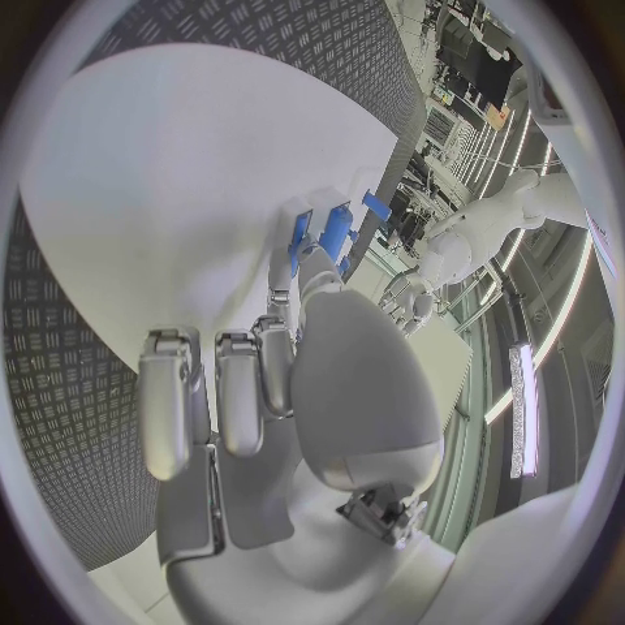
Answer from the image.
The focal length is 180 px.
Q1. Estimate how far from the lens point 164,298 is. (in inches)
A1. 2.7 inches

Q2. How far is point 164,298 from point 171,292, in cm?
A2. 0.4 centimetres

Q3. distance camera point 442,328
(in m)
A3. 1.038 metres

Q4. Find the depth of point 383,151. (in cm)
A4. 20.4 centimetres

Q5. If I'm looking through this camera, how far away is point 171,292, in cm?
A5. 7.1 centimetres

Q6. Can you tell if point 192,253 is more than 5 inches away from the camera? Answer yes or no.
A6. no

